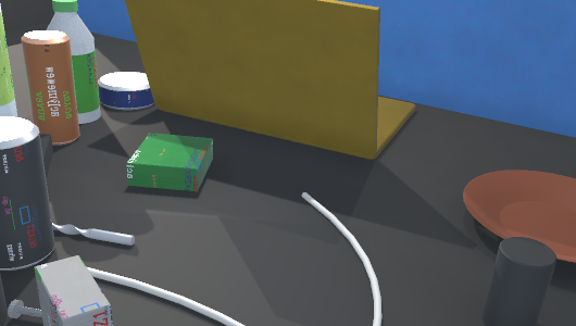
From the camera's point of view, is the bolt @ (20, 310) more than 29 centimeters away? (yes/no)
Yes
From the camera's point of view, is the surface at (21, 202) more than 20 centimeters away? (yes/no)
Yes
From the camera's point of view, is the can @ (14, 189) more than 70 centimeters away? (yes/no)
No
From the camera's point of view, is the surface at (200, 102) more than 60 centimeters away? (yes/no)
Yes
From the camera's point of view, is the surface at (286, 45) more than 100 centimeters away? (yes/no)
No
From the camera's point of view, is the surface at (67, 49) more than 200 centimeters away? (yes/no)
No
